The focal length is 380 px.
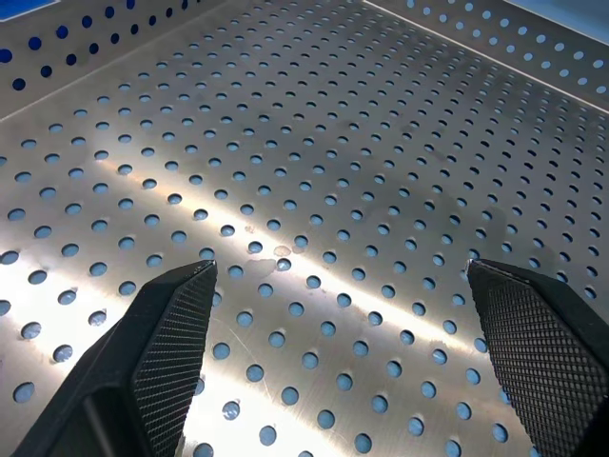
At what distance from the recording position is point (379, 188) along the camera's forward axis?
8.78 inches

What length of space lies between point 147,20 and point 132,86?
5.2 cm

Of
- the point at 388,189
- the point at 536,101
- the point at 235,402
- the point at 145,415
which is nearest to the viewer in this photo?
the point at 145,415

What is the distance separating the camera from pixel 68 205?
0.569 feet

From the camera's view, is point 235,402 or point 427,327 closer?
point 235,402

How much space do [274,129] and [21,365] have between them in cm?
16.9

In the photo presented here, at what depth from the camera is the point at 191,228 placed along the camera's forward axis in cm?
18.1

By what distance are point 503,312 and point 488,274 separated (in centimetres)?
1.0

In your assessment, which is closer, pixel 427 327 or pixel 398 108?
pixel 427 327

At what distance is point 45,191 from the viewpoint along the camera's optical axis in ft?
0.57

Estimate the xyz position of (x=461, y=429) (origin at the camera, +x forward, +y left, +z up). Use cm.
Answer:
(15.7, -6.9, -8.6)

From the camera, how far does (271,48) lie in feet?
0.91

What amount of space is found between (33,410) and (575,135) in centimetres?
38.4

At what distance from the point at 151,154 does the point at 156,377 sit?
159 mm

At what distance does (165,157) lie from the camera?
0.20 metres

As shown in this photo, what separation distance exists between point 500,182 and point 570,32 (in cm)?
15.8

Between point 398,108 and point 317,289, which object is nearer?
point 317,289

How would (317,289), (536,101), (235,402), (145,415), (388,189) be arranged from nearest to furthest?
1. (145,415)
2. (235,402)
3. (317,289)
4. (388,189)
5. (536,101)

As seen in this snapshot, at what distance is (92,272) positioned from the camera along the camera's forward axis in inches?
6.28

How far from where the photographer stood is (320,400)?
5.97 inches

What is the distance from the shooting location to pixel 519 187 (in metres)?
0.25

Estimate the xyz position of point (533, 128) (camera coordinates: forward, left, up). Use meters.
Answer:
(0.291, -0.184, 0.078)

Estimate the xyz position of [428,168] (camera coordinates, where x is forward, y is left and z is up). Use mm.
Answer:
(241, -84, 38)
